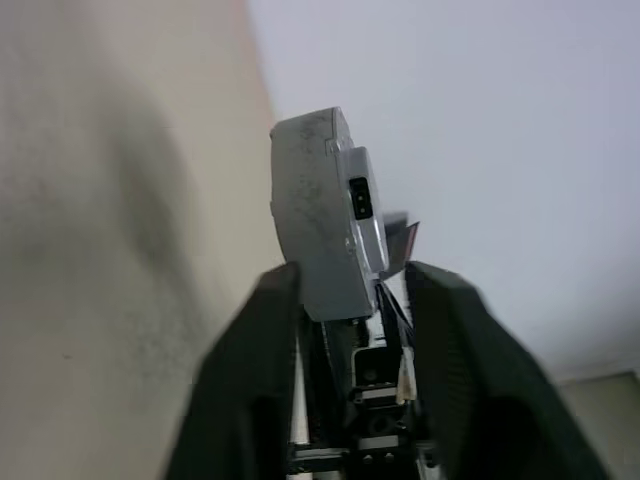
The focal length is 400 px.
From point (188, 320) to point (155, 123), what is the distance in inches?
4.51

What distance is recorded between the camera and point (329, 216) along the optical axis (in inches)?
4.18

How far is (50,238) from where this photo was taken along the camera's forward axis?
5.46 inches

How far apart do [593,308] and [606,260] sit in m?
0.144

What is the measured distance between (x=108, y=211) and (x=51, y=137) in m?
0.038

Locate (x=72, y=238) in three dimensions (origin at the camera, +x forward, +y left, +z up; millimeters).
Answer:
(149, 94, 1)

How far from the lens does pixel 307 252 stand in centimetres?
11.0

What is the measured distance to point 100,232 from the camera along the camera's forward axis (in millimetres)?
165

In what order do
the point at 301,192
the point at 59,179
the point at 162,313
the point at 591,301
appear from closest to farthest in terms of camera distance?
the point at 301,192, the point at 59,179, the point at 162,313, the point at 591,301

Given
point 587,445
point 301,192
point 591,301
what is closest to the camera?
point 587,445

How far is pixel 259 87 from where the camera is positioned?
538mm

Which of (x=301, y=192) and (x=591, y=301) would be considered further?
(x=591, y=301)

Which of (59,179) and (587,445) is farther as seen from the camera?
(59,179)

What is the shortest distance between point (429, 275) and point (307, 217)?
0.036 metres

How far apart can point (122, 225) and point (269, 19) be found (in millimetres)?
433

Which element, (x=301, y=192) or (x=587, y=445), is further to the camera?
(x=301, y=192)

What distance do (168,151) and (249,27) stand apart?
353 mm

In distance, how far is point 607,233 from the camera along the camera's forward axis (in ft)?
2.778

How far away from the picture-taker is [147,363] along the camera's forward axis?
176 mm

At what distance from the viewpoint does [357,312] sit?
0.409ft

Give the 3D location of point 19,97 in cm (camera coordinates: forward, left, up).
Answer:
(13.5, 10.4, 5.0)

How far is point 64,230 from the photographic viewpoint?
0.145m

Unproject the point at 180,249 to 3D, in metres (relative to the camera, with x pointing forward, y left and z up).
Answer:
(0.230, 0.081, -0.005)
